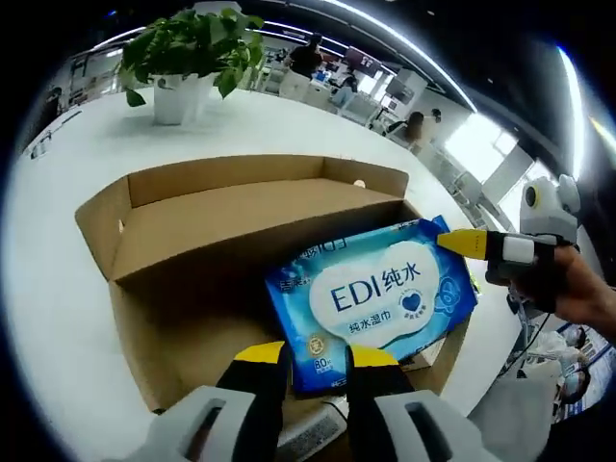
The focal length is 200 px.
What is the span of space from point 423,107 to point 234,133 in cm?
571.3

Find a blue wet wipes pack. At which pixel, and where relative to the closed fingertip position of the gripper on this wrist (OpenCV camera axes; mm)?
(371,303), offset (42, -11, 17)

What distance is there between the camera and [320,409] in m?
0.12

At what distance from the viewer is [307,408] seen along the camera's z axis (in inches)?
4.94

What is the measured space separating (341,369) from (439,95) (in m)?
6.07

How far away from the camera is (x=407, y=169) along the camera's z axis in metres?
0.71

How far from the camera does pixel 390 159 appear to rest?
2.267ft

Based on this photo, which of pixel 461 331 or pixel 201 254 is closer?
pixel 201 254

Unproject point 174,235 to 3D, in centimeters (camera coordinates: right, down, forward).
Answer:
(-8.5, -0.9, 10.0)

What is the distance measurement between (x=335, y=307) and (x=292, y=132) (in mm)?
485

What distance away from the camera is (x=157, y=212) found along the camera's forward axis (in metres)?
0.14

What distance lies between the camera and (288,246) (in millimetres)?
151

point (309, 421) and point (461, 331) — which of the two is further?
point (461, 331)

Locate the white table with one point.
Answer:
(58, 192)

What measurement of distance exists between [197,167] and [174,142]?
18.3 cm

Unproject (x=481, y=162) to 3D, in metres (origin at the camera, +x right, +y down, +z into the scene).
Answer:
(3.656, -1.955, 3.072)

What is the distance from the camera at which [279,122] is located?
1.600ft

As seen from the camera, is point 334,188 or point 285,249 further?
point 334,188

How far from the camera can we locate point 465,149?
10.875 feet
